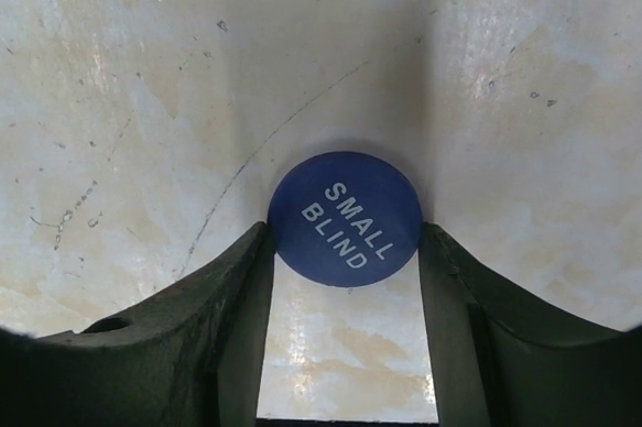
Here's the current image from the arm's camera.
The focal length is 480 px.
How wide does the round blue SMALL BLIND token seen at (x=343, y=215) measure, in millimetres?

That'd be about 46 mm.

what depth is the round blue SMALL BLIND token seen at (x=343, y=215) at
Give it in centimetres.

The camera is 14.1 cm from the round blue SMALL BLIND token seen at (x=343, y=215).

